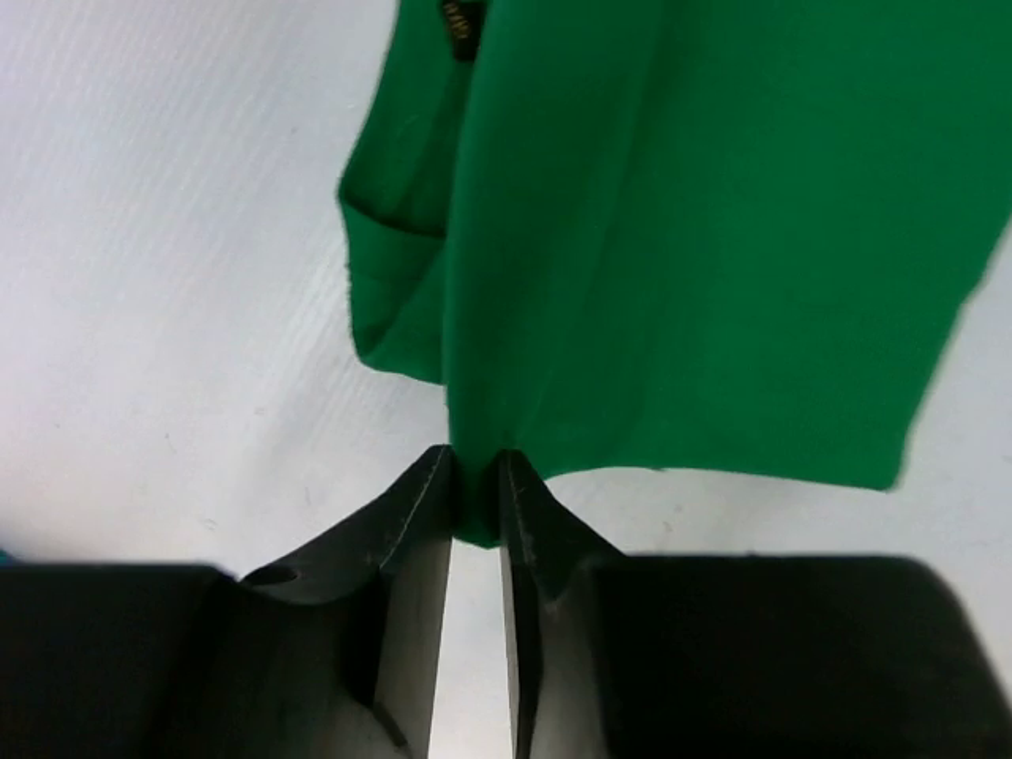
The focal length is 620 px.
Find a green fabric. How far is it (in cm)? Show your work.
Location: (672, 233)
Edges: (350, 244), (993, 244)
Span in the image = 993 - 350 = 643 px
Physical span ≈ 22.3 cm
Distance = focal length * physical span / span in the image = 620 * 22.3 / 643 = 21.5 cm
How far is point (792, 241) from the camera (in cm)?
20.7
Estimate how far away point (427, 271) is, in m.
0.210
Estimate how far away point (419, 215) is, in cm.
20.6
